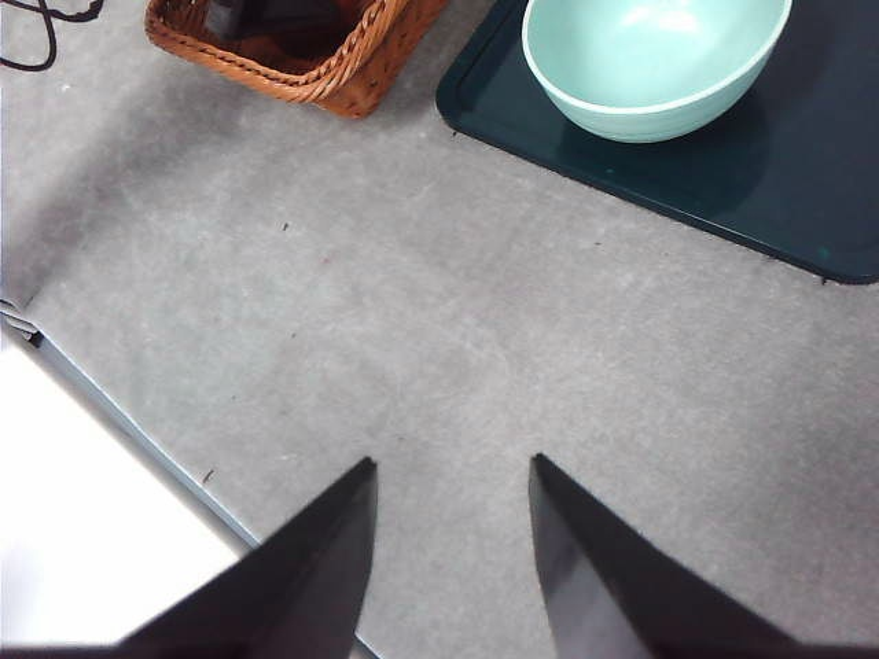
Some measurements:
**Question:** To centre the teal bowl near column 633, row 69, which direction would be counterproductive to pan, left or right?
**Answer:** left

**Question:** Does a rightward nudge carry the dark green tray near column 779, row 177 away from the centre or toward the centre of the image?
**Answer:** away from the centre

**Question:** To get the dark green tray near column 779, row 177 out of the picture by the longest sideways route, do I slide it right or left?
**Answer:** left

